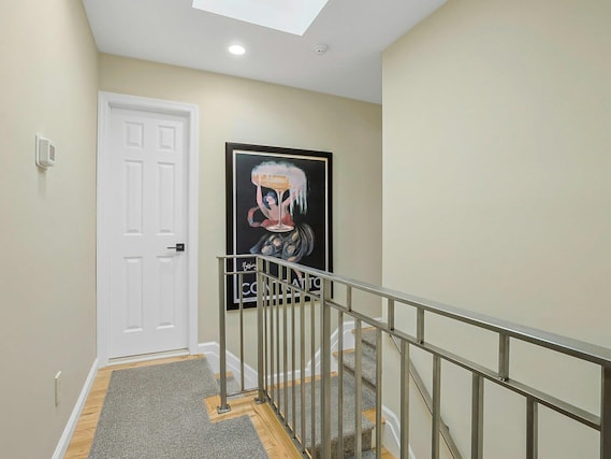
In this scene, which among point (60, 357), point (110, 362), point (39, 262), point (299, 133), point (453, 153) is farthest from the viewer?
point (299, 133)

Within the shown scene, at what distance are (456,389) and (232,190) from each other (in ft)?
7.21

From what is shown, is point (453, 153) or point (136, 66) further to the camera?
point (136, 66)

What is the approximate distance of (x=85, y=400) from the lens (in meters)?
2.17

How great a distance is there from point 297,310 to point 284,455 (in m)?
1.78

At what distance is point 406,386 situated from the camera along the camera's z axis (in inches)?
38.9

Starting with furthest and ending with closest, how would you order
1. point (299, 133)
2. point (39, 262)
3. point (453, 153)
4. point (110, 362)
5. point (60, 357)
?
point (299, 133) > point (110, 362) > point (453, 153) > point (60, 357) > point (39, 262)

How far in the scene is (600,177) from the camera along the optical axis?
131cm

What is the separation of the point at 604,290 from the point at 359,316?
0.96 metres

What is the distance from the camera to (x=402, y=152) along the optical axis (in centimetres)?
240

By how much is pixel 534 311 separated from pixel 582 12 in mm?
1250

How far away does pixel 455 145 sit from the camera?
6.46ft

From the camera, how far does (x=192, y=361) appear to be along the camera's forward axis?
2759 millimetres

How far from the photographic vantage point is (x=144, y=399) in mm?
2207

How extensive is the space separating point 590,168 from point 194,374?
2.59 metres

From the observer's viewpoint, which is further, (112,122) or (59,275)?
(112,122)

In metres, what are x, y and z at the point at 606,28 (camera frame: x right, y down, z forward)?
(1.14, -0.76, 1.29)

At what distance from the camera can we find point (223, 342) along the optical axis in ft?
6.81

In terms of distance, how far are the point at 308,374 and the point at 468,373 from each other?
5.79ft

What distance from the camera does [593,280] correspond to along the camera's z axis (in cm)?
133

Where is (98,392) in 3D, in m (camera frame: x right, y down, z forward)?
(-1.32, 1.04, 2.29)

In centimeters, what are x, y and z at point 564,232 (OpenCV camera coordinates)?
(109, 1, 143)

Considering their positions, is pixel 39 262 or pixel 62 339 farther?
pixel 62 339
